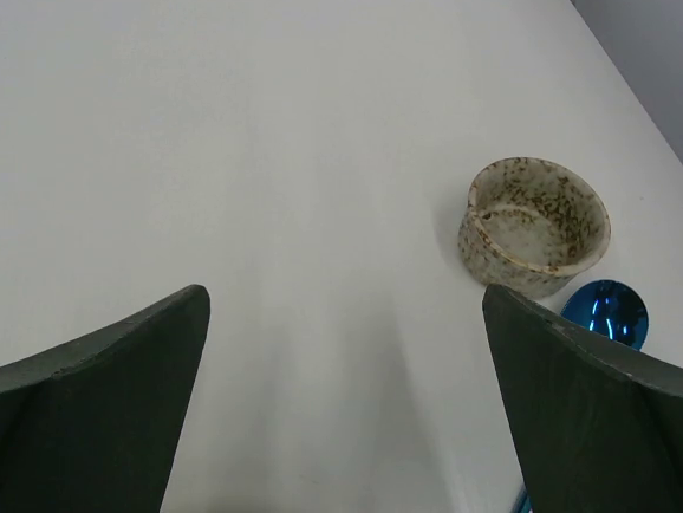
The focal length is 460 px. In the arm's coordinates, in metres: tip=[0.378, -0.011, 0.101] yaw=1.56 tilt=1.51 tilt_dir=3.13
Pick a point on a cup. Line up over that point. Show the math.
Cup: pixel (537, 227)
Where the gripper would land: (340, 383)
Gap right in the image ≈ 0.113 m
Gap up in the image ≈ 0.091 m
Image right, in the arm's axes = (cos(yaw), sin(yaw)) = (cos(1.56), sin(1.56)) = (0.011, 1.000)
Image up, in the arm's axes = (-sin(yaw), cos(yaw)) = (-1.000, 0.011)
Move = gap right × image right + gap up × image up = 0.113 × (0.011, 1.000) + 0.091 × (-1.000, 0.011) = (-0.090, 0.114) m
New position = tip + move = (0.378, -0.011) + (-0.090, 0.114) = (0.288, 0.103) m
Length of the move = √((-0.090)² + 0.114²) = 0.145 m
Lined up already (within 0.02 m)? 0.145 ≥ 0.02, so no
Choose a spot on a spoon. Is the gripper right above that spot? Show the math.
Spoon: pixel (607, 311)
Where the gripper would land: (340, 383)
Gap right in the image ≈ 0.132 m
Gap up in the image ≈ 0.031 m
Image right, in the arm's axes = (cos(yaw), sin(yaw)) = (cos(1.56), sin(1.56)) = (0.011, 1.000)
Image up, in the arm's axes = (-sin(yaw), cos(yaw)) = (-1.000, 0.011)
Move = gap right × image right + gap up × image up = 0.132 × (0.011, 1.000) + 0.031 × (-1.000, 0.011) = (-0.030, 0.132) m
New position = tip + move = (0.378, -0.011) + (-0.030, 0.132) = (0.348, 0.121) m
Length of the move = √((-0.030)² + 0.132²) = 0.135 m
Lined up (within 0.02 m)? 0.135 ≥ 0.02, so no
